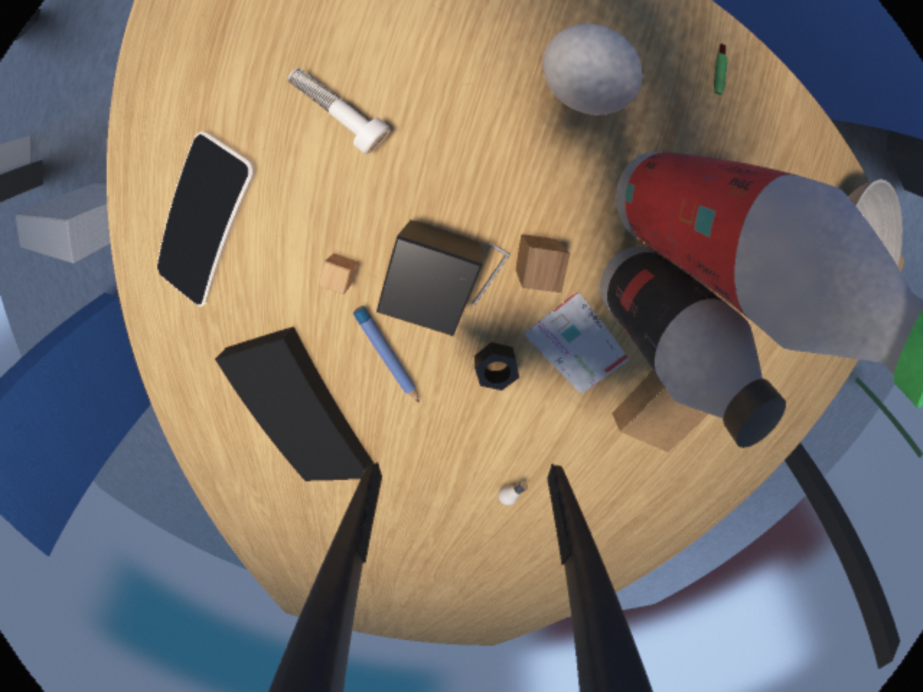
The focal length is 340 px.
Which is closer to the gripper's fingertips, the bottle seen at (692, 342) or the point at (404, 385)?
the bottle seen at (692, 342)
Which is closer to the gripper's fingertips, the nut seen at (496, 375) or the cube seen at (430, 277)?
the cube
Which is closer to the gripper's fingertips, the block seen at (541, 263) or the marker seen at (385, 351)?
the block
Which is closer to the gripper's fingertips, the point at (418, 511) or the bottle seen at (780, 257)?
the bottle seen at (780, 257)
